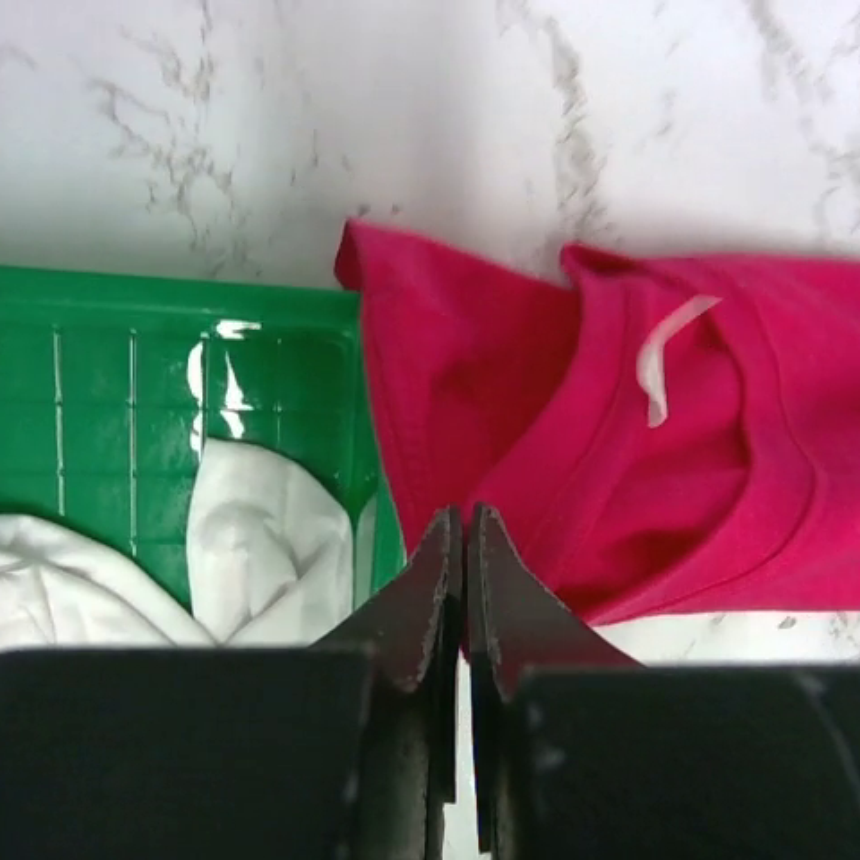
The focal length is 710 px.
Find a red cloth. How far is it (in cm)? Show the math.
Position in the image: (841, 461)
Edges: (673, 610), (700, 258)
Size in pixels = √((700 - 673)² + (610 - 258)²) = 353 px
Real size ≈ 15.3 cm
Distance = focal length × real size / size in pixels = 710 × 15.3 / 353 = 30.8 cm
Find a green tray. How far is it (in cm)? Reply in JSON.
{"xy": [56, 395], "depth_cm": 25.8}
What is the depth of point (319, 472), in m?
0.289
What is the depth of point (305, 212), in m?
0.271
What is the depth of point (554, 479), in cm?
24.9
